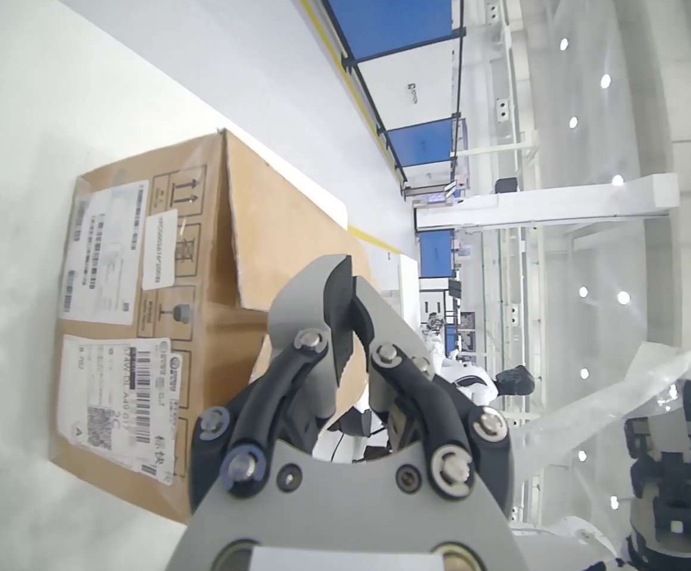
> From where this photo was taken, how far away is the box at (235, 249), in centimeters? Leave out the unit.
15.9
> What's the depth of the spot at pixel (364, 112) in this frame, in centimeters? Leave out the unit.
329.7
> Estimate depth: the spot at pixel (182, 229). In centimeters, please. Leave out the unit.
17.5
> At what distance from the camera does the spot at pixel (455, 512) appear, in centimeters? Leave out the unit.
5.4
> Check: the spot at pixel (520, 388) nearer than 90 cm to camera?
Nope.
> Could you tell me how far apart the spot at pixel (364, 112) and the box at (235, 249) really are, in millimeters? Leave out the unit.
3758
